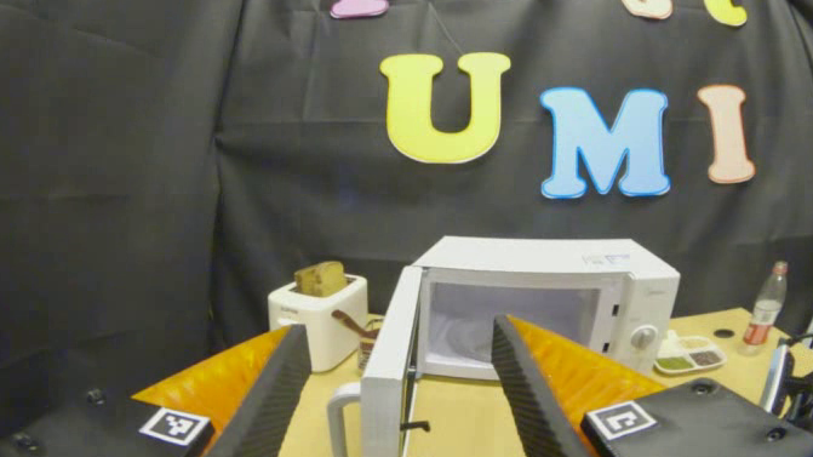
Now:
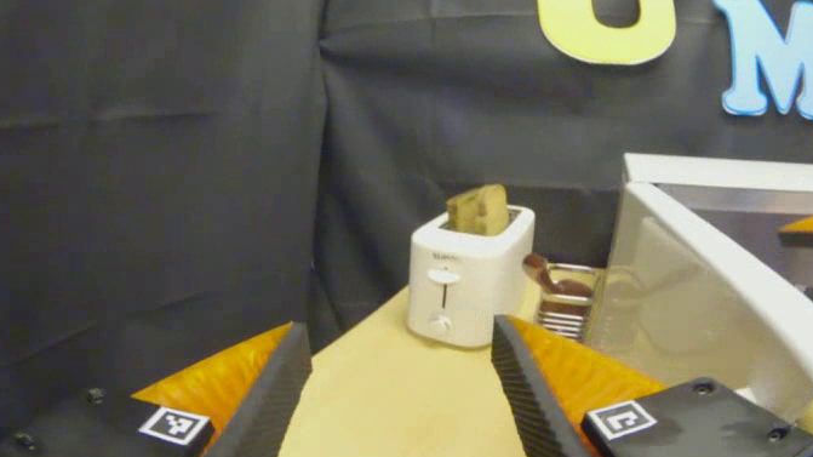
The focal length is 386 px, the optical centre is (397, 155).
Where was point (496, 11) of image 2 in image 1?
[353, 118]
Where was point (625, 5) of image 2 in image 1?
[460, 111]
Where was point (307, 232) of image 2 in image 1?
[203, 289]
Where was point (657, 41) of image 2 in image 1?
[482, 143]
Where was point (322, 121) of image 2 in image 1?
[216, 202]
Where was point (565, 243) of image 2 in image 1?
hidden
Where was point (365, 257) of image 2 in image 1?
[250, 306]
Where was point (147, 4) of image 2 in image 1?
[83, 106]
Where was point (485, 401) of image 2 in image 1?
[317, 408]
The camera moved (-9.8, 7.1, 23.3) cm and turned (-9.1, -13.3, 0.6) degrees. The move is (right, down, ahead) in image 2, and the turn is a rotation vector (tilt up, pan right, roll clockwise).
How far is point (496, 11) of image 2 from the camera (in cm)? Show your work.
Match in image 1: (353, 118)
Lens distortion: too large to triangulate
Estimated depth ≈ 76.5 cm
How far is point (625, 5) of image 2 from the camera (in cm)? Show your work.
Match in image 1: (460, 111)
Lens distortion: too large to triangulate
Estimated depth ≈ 66.6 cm
